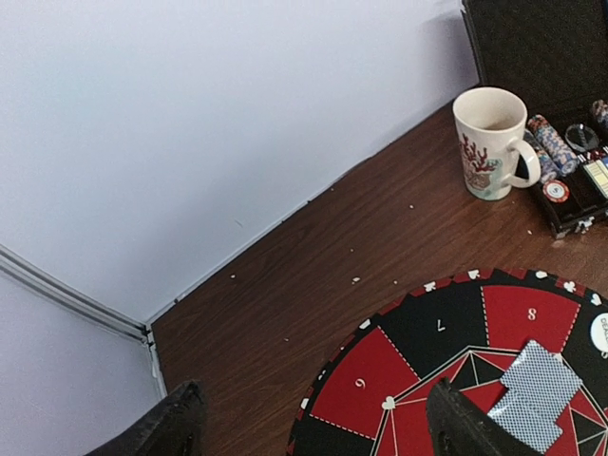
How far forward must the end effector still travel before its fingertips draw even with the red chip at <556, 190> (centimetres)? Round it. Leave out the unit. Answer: 29
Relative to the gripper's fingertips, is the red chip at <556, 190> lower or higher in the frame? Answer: higher
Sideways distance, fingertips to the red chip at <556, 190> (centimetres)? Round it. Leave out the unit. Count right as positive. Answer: +33
